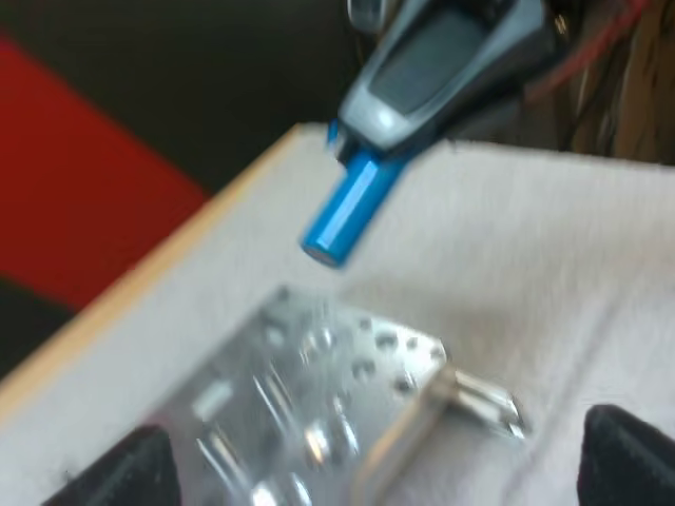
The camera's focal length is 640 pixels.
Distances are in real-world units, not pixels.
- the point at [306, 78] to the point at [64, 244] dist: 558mm
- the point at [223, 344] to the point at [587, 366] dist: 281mm
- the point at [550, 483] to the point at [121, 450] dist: 388mm
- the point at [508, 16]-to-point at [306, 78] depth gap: 1064mm
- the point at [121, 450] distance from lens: 86mm
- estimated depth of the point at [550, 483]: 420mm
